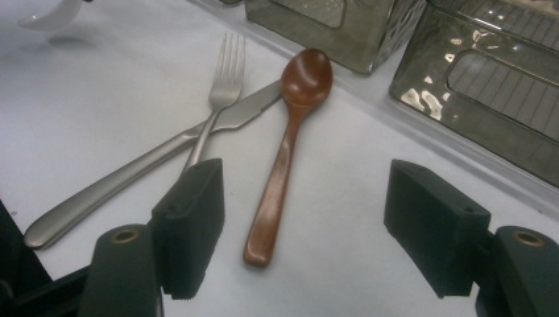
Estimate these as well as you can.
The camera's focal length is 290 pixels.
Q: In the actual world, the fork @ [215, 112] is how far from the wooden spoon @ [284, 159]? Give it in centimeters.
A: 6.7
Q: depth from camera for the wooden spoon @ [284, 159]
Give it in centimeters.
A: 18.8
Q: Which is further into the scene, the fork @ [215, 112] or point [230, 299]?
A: fork @ [215, 112]
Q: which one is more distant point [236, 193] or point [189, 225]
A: point [236, 193]
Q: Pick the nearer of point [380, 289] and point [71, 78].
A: point [380, 289]
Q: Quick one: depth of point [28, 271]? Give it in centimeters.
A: 14.9
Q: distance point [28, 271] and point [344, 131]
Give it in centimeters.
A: 20.8
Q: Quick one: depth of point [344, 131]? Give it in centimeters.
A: 21.6
